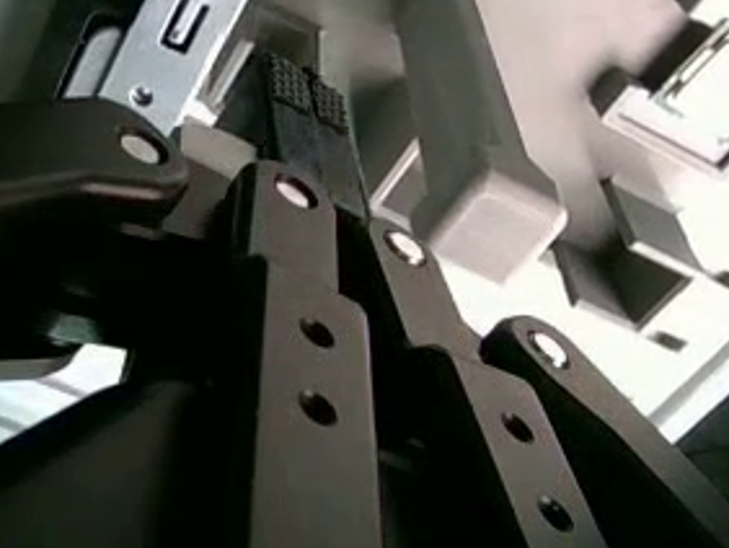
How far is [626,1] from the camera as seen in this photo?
37.1cm

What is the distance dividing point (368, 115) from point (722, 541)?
0.990ft

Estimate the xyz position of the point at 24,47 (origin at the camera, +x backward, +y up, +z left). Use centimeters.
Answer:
(-20.0, 4.6, 7.0)

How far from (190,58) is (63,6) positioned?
0.027 meters

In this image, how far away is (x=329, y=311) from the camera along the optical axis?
0.101m

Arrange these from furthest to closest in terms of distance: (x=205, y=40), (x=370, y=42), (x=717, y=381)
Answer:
(x=717, y=381) → (x=370, y=42) → (x=205, y=40)

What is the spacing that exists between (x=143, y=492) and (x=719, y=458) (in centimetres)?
179.4

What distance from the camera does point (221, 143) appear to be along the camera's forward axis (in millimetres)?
140

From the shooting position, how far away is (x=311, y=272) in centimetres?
11.1

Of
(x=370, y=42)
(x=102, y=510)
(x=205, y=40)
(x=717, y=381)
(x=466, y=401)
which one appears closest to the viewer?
(x=102, y=510)

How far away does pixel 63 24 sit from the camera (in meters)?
0.189

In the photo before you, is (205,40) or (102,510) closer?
(102,510)

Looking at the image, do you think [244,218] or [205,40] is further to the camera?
[205,40]

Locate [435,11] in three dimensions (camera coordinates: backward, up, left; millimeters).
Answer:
(-341, 87, -23)

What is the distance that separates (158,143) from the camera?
0.118 metres

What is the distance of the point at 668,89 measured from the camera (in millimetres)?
381

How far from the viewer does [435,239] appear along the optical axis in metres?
0.256

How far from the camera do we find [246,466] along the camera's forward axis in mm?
76

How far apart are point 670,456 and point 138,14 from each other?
0.120 m

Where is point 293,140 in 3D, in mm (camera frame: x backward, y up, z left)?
(-146, 19, 10)

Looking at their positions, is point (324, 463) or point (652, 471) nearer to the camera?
point (324, 463)

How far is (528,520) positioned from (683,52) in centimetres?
33.0

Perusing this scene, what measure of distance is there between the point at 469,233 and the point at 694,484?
0.476 feet
